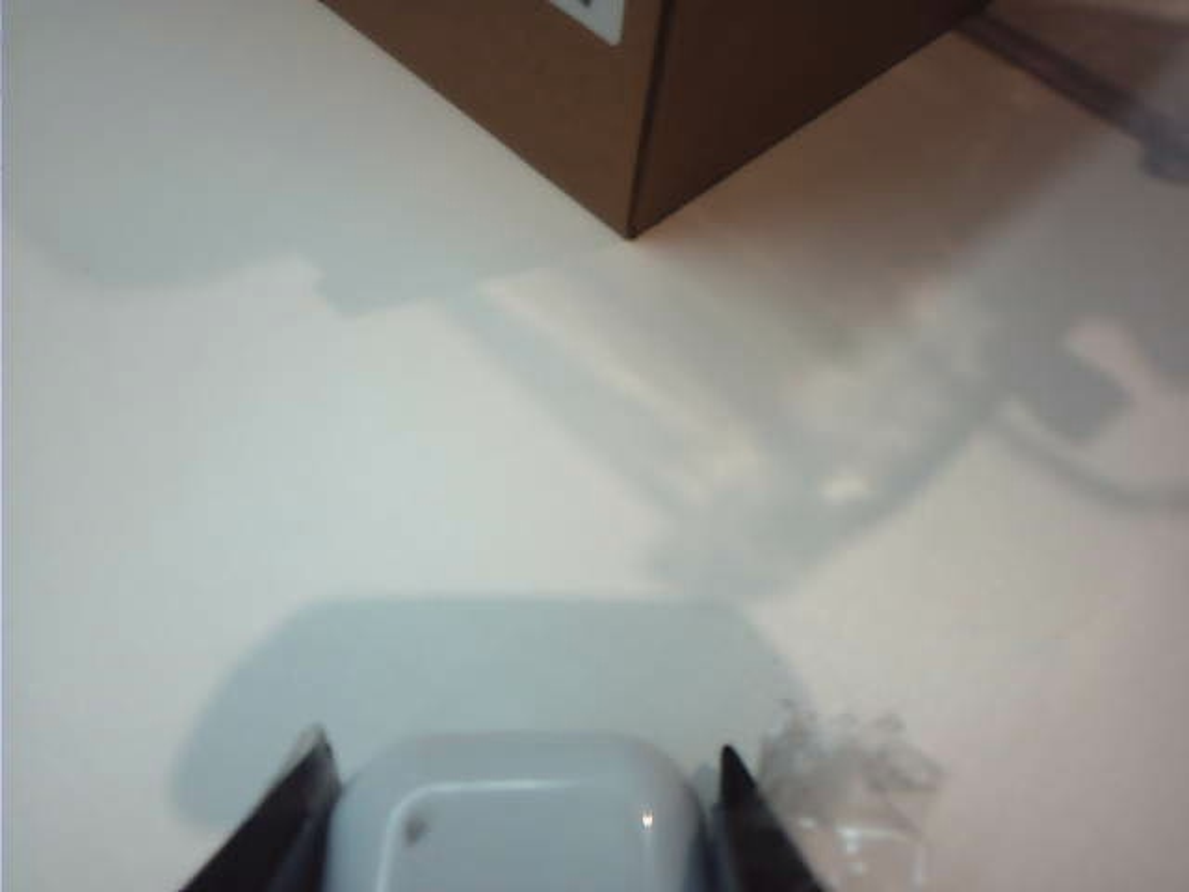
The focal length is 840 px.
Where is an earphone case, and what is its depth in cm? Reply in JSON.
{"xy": [515, 814], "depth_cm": 8.9}
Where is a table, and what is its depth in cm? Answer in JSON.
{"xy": [333, 463], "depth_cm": 13.1}
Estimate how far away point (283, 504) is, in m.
0.13
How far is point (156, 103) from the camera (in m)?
0.17
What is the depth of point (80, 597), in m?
0.12
